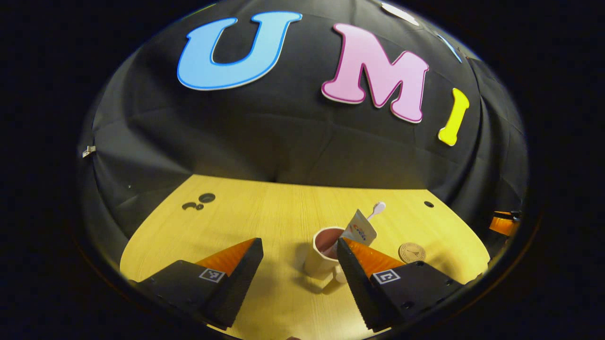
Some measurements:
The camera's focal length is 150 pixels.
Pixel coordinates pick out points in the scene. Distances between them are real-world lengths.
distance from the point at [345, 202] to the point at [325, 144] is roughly 213 mm
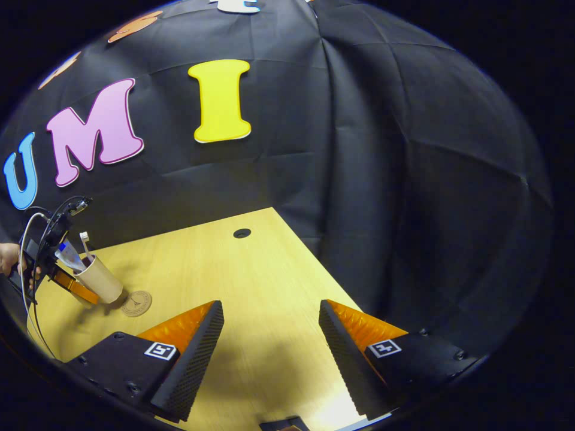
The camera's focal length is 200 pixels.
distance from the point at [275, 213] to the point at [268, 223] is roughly 75 mm
